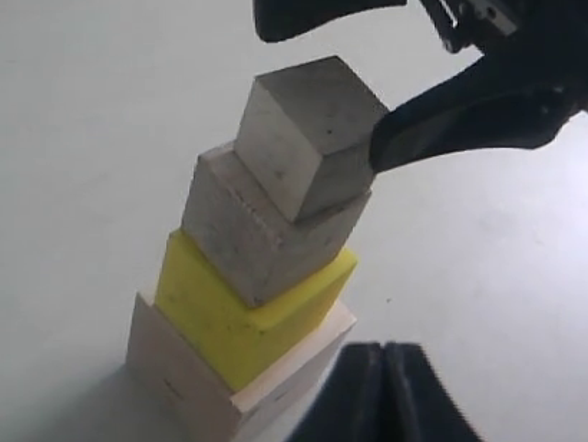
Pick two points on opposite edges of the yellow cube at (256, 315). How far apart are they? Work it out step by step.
Actual size ≈ 7.6 cm
Edge pixels: (157, 304), (318, 323)
Apparent size = √((318 - 157)² + (323 - 304)²) = 162 px
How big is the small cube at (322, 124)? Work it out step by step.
Actual size ≈ 5.4 cm
Edge pixels: (256, 177), (369, 89)
Apparent size = √((369 - 256)² + (177 - 89)²) = 143 px
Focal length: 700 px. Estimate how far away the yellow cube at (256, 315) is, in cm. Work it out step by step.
Distance = focal length × actual size / apparent size = 700 × 7.6 / 162 = 32.8 cm
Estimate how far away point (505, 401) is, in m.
0.466
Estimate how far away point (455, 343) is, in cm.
48.1
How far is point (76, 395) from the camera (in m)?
0.380
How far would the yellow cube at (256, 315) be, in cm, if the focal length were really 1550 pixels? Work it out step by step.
Distance = focal length × actual size / apparent size = 1550 × 7.6 / 162 = 72.7 cm
